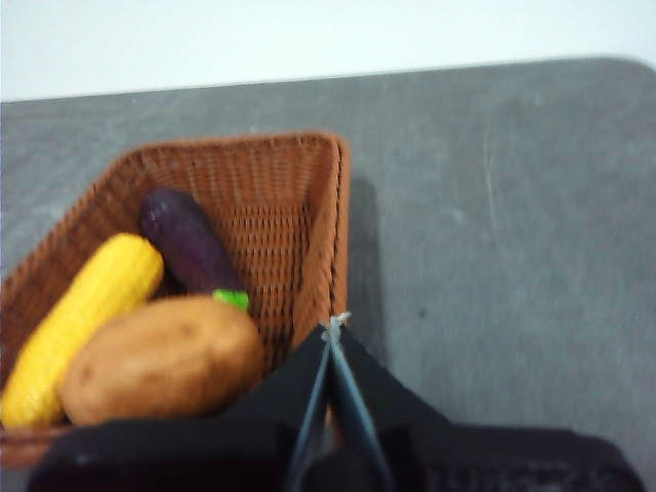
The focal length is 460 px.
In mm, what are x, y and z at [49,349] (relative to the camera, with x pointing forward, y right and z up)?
(231, -142, -52)

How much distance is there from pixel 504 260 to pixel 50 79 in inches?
27.68

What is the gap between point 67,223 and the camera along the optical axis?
0.998 ft

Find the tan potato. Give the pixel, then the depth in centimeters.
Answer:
(165, 359), 20.3 centimeters

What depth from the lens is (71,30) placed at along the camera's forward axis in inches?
25.59

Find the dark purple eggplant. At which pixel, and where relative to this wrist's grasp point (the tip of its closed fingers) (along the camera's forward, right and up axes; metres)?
(186, 247), offset (0.160, -0.095, 0.024)

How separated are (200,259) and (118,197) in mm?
116

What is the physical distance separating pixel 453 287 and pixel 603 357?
9.5 cm

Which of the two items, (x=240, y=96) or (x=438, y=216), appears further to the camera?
(x=240, y=96)

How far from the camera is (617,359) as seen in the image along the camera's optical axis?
26.1 cm

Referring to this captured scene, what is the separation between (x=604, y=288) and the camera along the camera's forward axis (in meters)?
0.30

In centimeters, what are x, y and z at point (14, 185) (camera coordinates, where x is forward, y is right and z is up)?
(49.1, -34.1, 6.3)

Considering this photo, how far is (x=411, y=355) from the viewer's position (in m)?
0.27

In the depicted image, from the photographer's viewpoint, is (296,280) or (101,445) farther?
(296,280)

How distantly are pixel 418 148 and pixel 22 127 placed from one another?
0.53m

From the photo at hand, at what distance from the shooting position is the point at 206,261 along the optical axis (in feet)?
0.94

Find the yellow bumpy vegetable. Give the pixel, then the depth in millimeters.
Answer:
(87,319), 244 millimeters

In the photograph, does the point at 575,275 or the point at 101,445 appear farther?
the point at 575,275

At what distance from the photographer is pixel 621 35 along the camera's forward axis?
0.64 meters

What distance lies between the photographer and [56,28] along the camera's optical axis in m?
0.65
